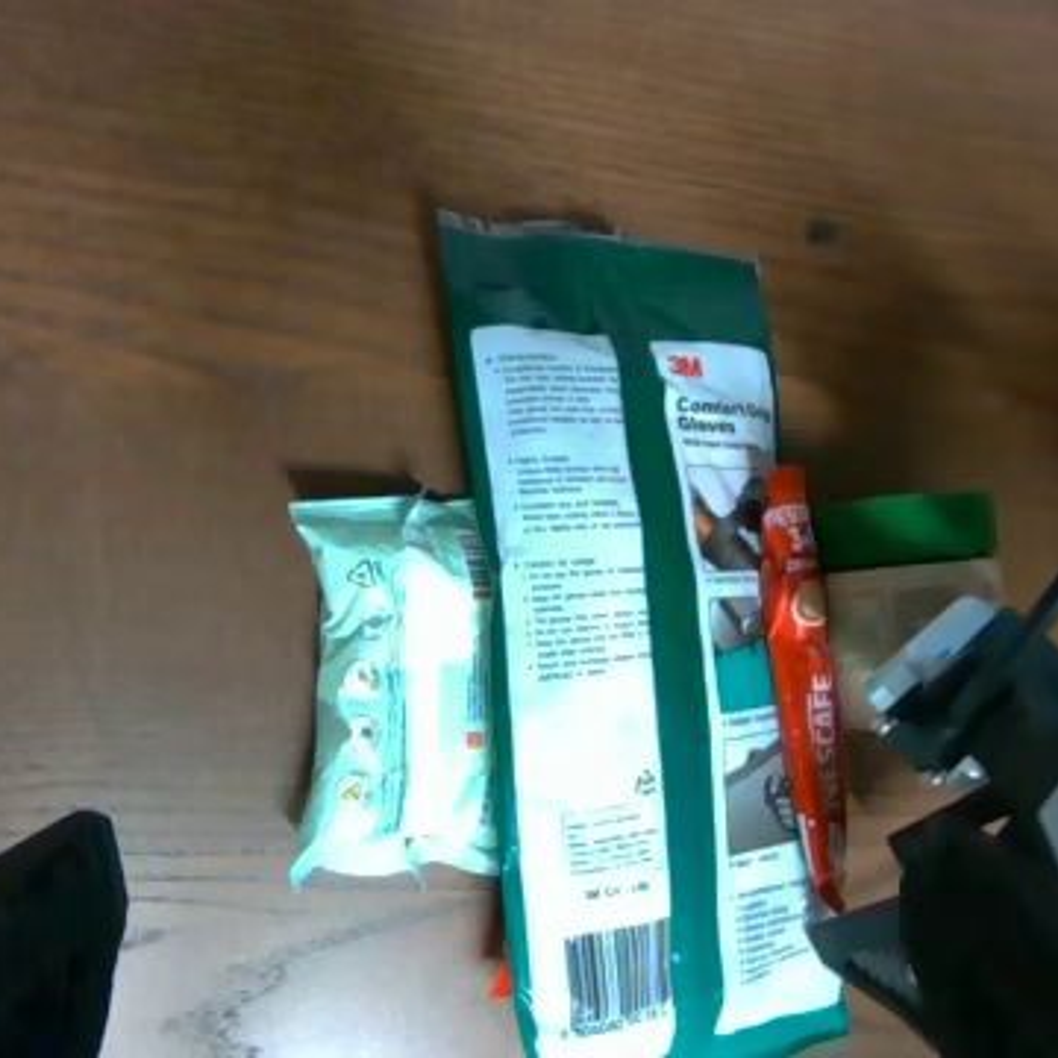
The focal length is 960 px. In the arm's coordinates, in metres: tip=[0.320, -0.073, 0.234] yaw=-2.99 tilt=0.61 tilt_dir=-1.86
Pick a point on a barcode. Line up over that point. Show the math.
Barcode: pixel (612, 959)
Spot straight below the gripper: (298, 689)
Gap right in the image ≈ 0.092 m
Gap up in the image ≈ -0.079 m
Image right, in the arm's axes = (cos(yaw), sin(yaw)) = (cos(-2.99), sin(-2.99)) = (-0.989, -0.151)
Image up, in the arm's axes = (-sin(yaw), cos(yaw)) = (0.151, -0.989)
Move = gap right · image right + gap up · image up = 0.092 · (-0.989, -0.151) + (-0.079) · (0.151, -0.989) = (-0.103, 0.064) m
Goal = tip + move = (0.320, -0.073) + (-0.103, 0.064) = (0.217, -0.009) m
Length of the move = √((-0.103)² + 0.064²) = 0.121 m
Lined up before the move (within 0.02 m)? 0.121 ≥ 0.02, so no
